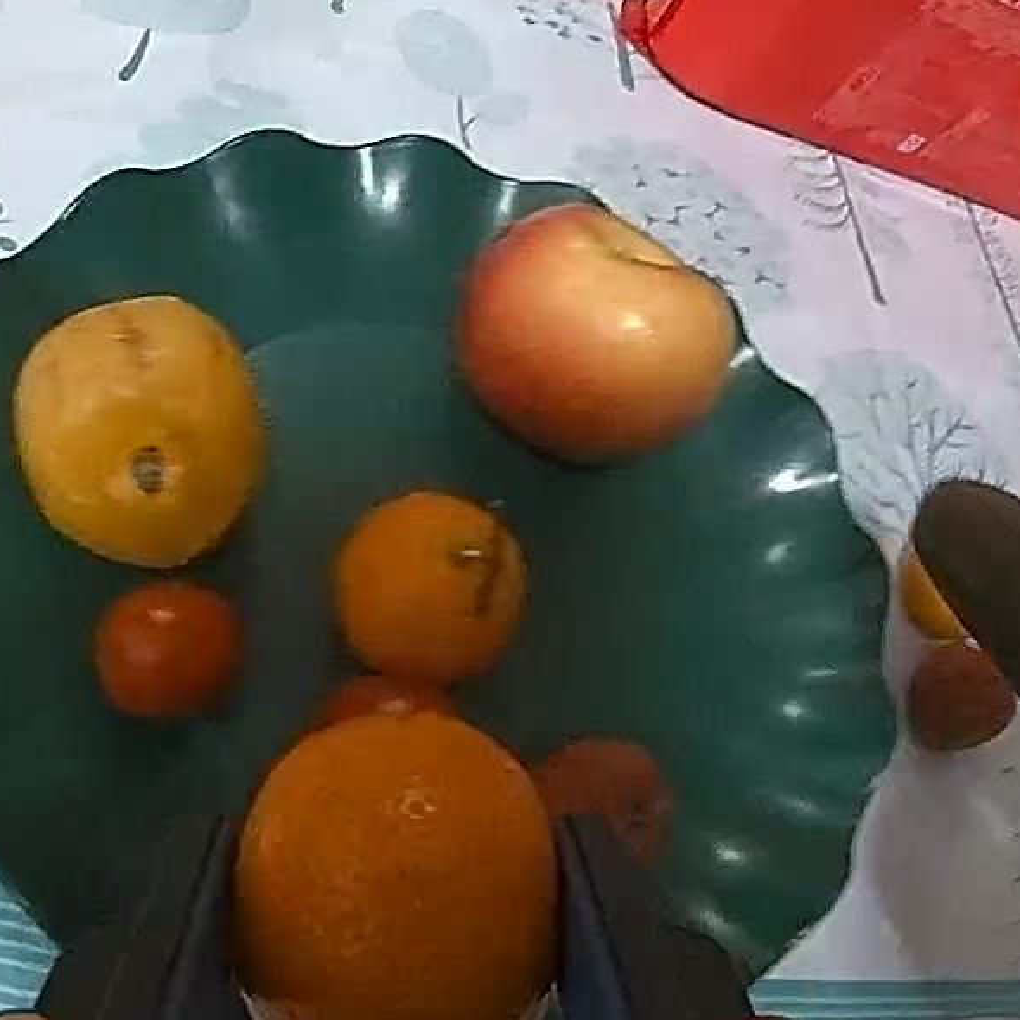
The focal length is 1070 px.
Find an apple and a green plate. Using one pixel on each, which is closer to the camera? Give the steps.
Apple: at (588, 336), depth ≈ 23.2 cm
Green plate: at (704, 585), depth ≈ 27.2 cm
Compare the depths: 23.2 < 27.2
Closer: apple
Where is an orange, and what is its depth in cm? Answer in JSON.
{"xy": [396, 851], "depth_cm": 10.3}
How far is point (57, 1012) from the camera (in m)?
0.083
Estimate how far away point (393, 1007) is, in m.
0.099
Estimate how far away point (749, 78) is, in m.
0.368
